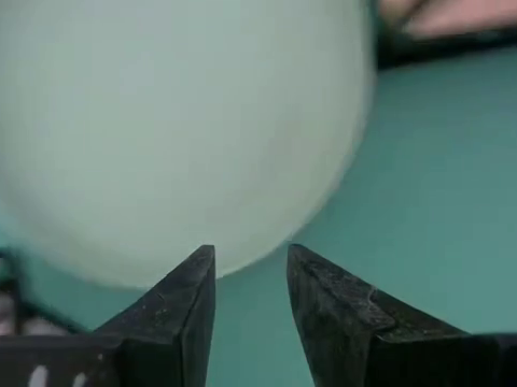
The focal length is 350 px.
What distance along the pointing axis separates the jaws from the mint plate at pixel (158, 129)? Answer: 7.4 cm
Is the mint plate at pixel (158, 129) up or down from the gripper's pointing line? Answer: up
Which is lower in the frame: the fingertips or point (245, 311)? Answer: point (245, 311)
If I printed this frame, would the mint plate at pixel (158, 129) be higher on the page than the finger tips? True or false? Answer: true
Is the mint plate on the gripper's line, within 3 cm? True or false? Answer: false
